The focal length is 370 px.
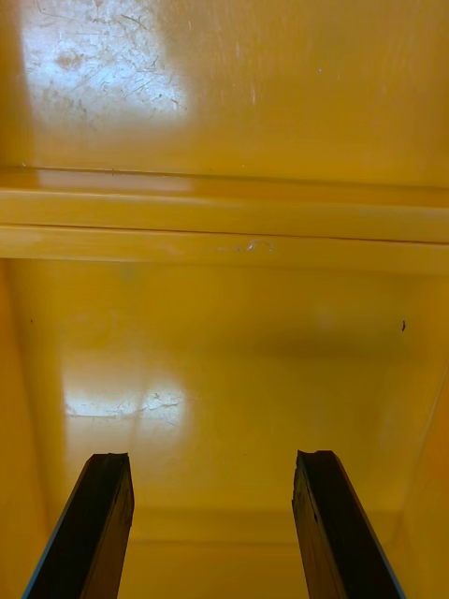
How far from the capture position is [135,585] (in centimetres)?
29.2

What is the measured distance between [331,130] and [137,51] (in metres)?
0.113

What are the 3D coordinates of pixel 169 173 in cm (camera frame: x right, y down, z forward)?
(-2.6, -6.7, 21.1)

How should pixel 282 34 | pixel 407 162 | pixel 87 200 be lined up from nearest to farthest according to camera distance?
pixel 87 200 → pixel 282 34 → pixel 407 162

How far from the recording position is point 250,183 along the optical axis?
8.09 inches

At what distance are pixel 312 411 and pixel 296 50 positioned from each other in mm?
231

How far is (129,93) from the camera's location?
19.7 centimetres

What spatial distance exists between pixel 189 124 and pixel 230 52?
41mm

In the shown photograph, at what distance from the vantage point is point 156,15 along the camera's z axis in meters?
0.185

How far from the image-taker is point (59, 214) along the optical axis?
15.7 centimetres

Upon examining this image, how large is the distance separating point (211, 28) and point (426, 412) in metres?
0.290

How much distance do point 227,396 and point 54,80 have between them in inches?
8.76

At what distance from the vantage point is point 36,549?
29.5 cm

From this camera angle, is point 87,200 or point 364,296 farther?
point 364,296

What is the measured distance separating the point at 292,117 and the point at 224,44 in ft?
0.168

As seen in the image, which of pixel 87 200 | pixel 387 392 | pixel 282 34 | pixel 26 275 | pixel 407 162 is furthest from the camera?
pixel 387 392

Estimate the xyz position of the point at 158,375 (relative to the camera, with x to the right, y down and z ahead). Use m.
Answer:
(-0.040, 0.060, 0.258)

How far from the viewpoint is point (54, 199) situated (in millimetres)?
155

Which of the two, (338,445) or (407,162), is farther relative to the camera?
(338,445)

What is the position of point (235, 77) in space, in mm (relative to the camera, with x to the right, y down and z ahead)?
(11, -114, 195)

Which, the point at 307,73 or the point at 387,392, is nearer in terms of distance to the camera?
the point at 307,73

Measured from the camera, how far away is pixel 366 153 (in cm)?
20.9

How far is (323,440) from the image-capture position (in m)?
0.281
